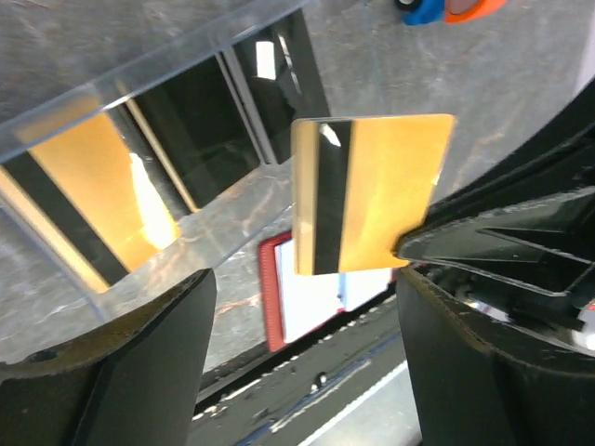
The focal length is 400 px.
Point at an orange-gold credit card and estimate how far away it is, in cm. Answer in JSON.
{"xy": [368, 160], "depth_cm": 14.3}
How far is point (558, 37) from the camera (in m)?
0.530
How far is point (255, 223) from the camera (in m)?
0.291
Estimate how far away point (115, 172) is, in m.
0.198
